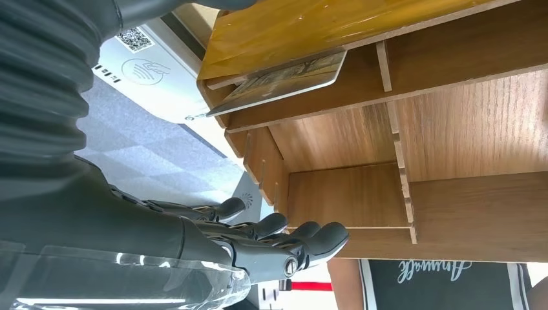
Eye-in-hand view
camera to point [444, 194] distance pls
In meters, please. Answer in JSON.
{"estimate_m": 0.202}
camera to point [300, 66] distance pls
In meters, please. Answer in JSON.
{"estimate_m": 0.124}
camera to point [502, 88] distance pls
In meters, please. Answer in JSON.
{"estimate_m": 0.157}
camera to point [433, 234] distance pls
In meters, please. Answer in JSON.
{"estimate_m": 0.194}
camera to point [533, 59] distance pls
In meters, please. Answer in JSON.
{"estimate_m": 0.105}
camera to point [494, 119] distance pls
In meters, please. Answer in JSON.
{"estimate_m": 0.170}
